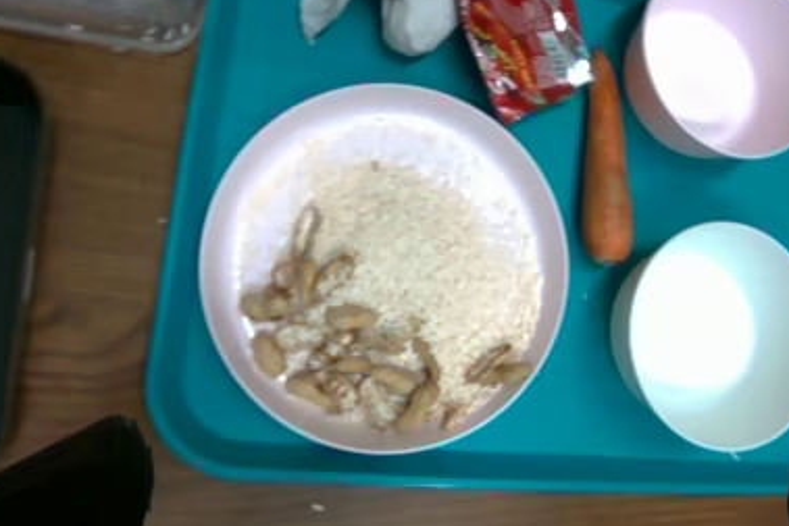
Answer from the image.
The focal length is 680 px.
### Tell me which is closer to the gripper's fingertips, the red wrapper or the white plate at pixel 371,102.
The white plate

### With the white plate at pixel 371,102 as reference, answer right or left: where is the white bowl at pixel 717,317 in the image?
Right

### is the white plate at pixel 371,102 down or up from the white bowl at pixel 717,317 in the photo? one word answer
Up

